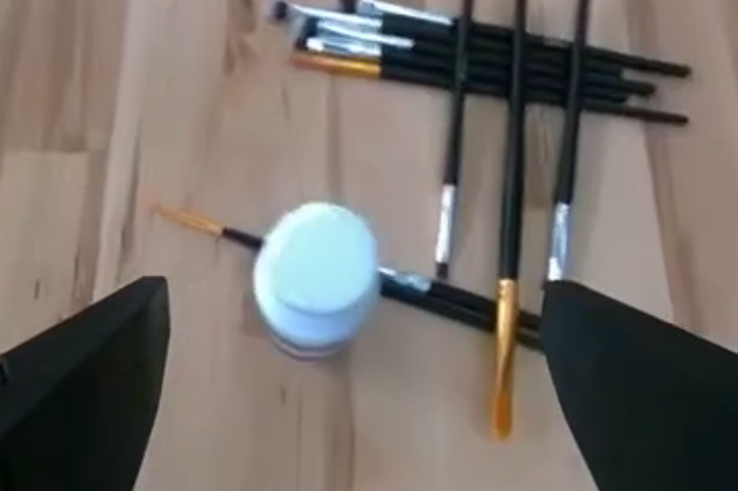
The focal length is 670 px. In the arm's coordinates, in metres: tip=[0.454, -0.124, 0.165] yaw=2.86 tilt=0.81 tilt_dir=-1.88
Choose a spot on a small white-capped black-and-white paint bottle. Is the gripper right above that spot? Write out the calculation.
Small white-capped black-and-white paint bottle: pixel (315, 275)
Spot straight below the gripper: (313, 434)
Gap right in the image ~ -0.005 m
Gap up in the image ~ 0.022 m
Image right, in the arm's axes = (cos(yaw), sin(yaw)) = (cos(2.86), sin(2.86)) = (-0.961, 0.278)
Image up, in the arm's axes = (-sin(yaw), cos(yaw)) = (-0.278, -0.961)
Move = gap right * image right + gap up * image up = -0.005 * (-0.961, 0.278) + 0.022 * (-0.278, -0.961) = (-0.001, -0.023) m
Target = tip + move = (0.454, -0.124) + (-0.001, -0.023) = (0.453, -0.147) m
Distance to move = sqrt((-0.001)**2 + (-0.023)**2) = 0.023 m
Lined up (within 0.02 m)? 0.023 >= 0.02, so no
